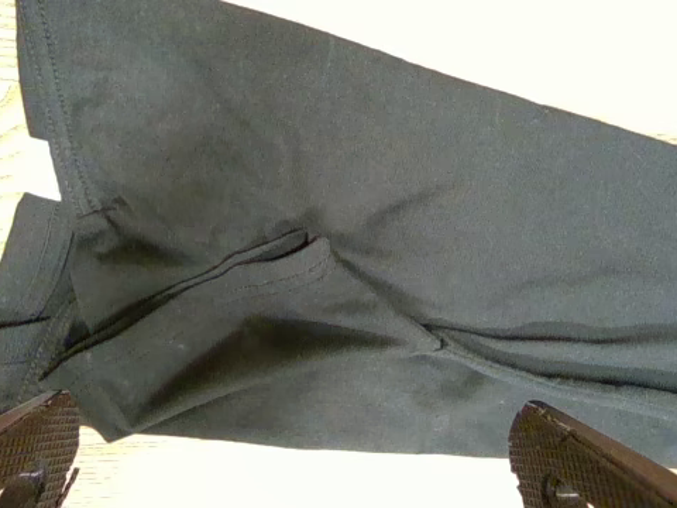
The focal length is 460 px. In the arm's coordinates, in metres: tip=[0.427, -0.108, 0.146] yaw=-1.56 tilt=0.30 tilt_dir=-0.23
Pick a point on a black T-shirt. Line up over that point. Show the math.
Black T-shirt: pixel (357, 253)
Where the gripper would land: (275, 270)
Offset right in the image: about 0.044 m
Offset up in the image: about 0.009 m
Image right, in the arm's axes = (cos(yaw), sin(yaw)) = (cos(-1.56), sin(-1.56)) = (0.011, -1.000)
Image up, in the arm's axes = (-sin(yaw), cos(yaw)) = (1.000, 0.011)
Move = offset right * image right + offset up * image up = 0.044 * (0.011, -1.000) + 0.009 * (1.000, 0.011) = (0.009, -0.044) m
Target = tip + move = (0.427, -0.108) + (0.009, -0.044) = (0.436, -0.152) m
Distance to move = sqrt(0.009^2 + (-0.044)^2) = 0.045 m
Lined up already (within 0.02 m)? 0.045 >= 0.02, so no
